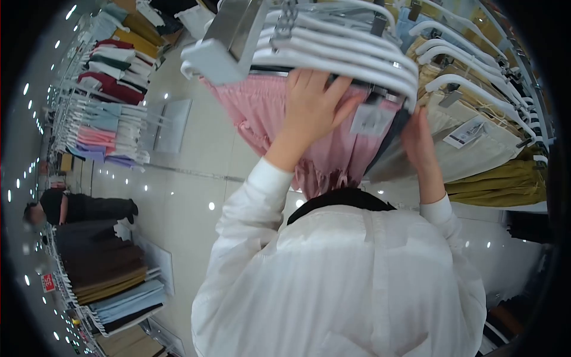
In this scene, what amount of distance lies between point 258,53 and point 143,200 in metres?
2.796

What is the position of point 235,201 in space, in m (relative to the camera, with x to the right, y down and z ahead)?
(-0.085, 0.029, 0.322)

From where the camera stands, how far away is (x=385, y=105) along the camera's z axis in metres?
0.205

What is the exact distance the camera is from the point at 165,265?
1686 millimetres

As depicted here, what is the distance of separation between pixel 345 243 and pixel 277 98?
235 millimetres

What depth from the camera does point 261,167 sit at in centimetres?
30.0

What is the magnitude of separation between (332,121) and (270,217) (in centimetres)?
19.6

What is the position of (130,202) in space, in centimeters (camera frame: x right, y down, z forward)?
(-239.1, 27.0, 211.1)

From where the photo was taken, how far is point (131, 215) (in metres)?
2.090

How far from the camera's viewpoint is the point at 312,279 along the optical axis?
174mm

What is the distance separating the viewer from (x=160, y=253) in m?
1.751

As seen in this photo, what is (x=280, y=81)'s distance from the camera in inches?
9.29

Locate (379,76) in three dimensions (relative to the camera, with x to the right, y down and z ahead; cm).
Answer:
(10.9, -12.3, 15.7)

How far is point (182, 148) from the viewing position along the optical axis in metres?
1.803

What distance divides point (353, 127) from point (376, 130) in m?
0.041

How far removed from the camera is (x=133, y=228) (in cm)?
202.1

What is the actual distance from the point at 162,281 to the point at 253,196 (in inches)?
88.13
